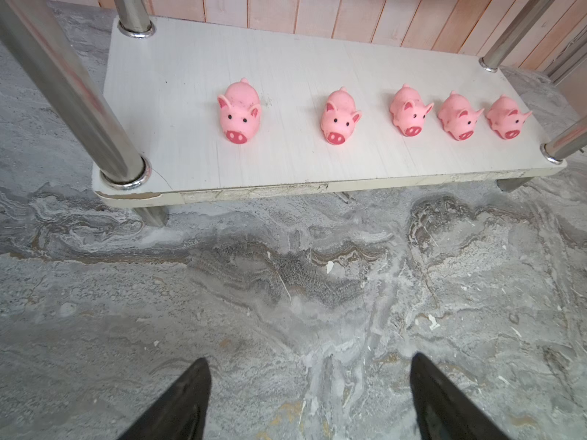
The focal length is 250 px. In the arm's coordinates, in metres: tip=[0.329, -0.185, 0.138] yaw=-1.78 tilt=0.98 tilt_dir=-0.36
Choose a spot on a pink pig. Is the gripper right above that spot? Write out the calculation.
Pink pig: pixel (240, 103)
Where the gripper would land: (277, 368)
Error right in the picture ≈ -0.050 m
Error up in the picture ≈ 0.167 m
Picture right, in the arm's axes = (cos(yaw), sin(yaw)) = (cos(-1.78), sin(-1.78)) = (-0.208, -0.978)
Picture up, in the arm's axes = (-sin(yaw), cos(yaw)) = (0.978, -0.208)
Move = error right · picture right + error up · picture up = -0.050 · (-0.208, -0.978) + 0.167 · (0.978, -0.208) = (0.174, 0.014) m
Goal = tip + move = (0.329, -0.185) + (0.174, 0.014) = (0.503, -0.171) m
Length of the move = √(0.174² + 0.014²) = 0.175 m
Lined up (within 0.02 m)? 0.175 ≥ 0.02, so no
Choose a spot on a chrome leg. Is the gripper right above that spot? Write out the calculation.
Chrome leg: pixel (154, 215)
Where the gripper would land: (277, 368)
Error right in the picture ≈ -0.115 m
Error up in the picture ≈ 0.107 m
Picture right, in the arm's axes = (cos(yaw), sin(yaw)) = (cos(-1.78), sin(-1.78)) = (-0.208, -0.978)
Picture up, in the arm's axes = (-sin(yaw), cos(yaw)) = (0.978, -0.208)
Move = error right · picture right + error up · picture up = -0.115 · (-0.208, -0.978) + 0.107 · (0.978, -0.208) = (0.129, 0.090) m
Goal = tip + move = (0.329, -0.185) + (0.129, 0.090) = (0.458, -0.095) m
Length of the move = √(0.129² + 0.090²) = 0.157 m
Lined up (within 0.02 m)? 0.157 ≥ 0.02, so no
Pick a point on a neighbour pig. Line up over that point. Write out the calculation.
Neighbour pig: pixel (505, 117)
Where the gripper would land: (277, 368)
Error right in the picture ≈ 0.235 m
Error up in the picture ≈ 0.236 m
Picture right, in the arm's axes = (cos(yaw), sin(yaw)) = (cos(-1.78), sin(-1.78)) = (-0.208, -0.978)
Picture up, in the arm's axes = (-sin(yaw), cos(yaw)) = (0.978, -0.208)
Move = error right · picture right + error up · picture up = 0.235 · (-0.208, -0.978) + 0.236 · (0.978, -0.208) = (0.182, -0.279) m
Goal = tip + move = (0.329, -0.185) + (0.182, -0.279) = (0.511, -0.464) m
Length of the move = √(0.182² + (-0.279)²) = 0.333 m
Lined up to begin with (within 0.02 m)? 0.333 ≥ 0.02, so no
